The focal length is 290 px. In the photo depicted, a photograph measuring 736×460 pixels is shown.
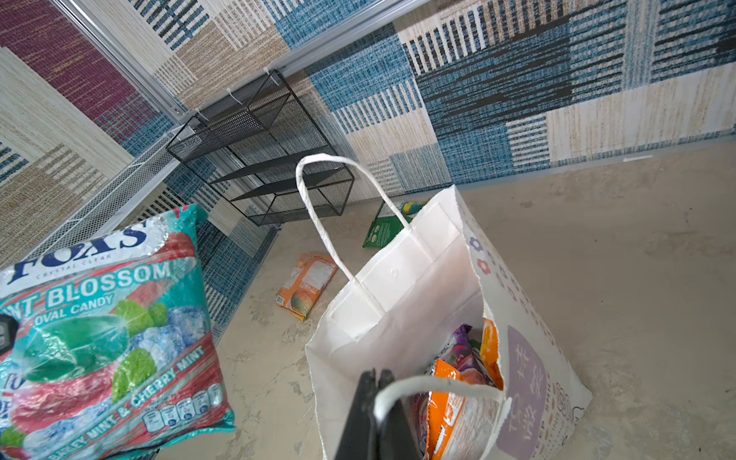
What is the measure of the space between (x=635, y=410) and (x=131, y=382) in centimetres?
48.2

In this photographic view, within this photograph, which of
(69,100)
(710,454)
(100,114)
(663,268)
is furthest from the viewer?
(100,114)

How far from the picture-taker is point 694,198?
414 millimetres

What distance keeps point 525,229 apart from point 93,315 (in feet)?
1.895

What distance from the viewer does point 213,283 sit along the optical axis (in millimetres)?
860

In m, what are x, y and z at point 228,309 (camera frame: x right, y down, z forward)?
(-0.426, 0.226, 0.894)

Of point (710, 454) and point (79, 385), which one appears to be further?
point (710, 454)

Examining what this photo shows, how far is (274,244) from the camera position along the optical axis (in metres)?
0.935

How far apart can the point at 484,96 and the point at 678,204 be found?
343 millimetres

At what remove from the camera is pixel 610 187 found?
0.490 metres

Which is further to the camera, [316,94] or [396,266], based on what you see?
[316,94]

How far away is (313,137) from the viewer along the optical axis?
2.366 ft

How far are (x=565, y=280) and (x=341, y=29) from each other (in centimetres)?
52.9

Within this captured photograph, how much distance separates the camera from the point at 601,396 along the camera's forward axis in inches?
13.30

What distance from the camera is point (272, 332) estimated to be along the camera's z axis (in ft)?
2.264

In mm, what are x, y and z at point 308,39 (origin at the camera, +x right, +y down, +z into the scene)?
(-115, -347, 557)

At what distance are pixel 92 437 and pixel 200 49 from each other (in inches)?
27.57

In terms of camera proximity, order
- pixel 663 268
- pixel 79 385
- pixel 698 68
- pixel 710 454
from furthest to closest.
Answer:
pixel 698 68 → pixel 663 268 → pixel 710 454 → pixel 79 385

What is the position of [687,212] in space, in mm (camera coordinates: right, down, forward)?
(470, -24, 408)

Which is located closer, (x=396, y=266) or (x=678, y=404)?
(x=396, y=266)

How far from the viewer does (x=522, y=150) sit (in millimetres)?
598

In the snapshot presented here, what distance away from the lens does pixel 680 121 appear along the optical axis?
1.543 ft

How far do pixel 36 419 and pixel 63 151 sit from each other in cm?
68.4
